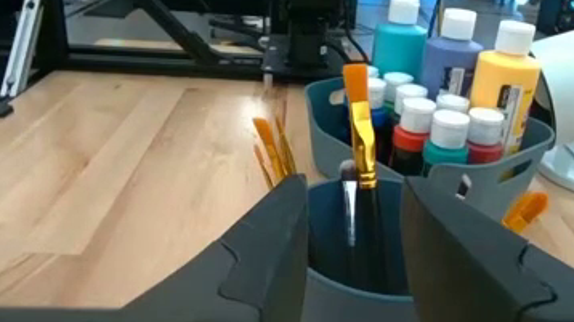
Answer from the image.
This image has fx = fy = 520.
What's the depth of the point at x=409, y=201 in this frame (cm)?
9.8
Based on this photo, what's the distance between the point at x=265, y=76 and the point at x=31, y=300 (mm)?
452
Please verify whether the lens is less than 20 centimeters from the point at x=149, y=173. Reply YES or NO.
NO.
